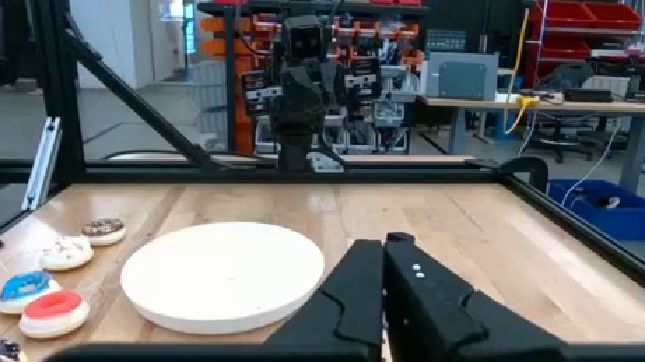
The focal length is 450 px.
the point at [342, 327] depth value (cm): 6
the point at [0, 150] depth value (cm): 291
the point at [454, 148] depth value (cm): 265
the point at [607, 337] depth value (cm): 38
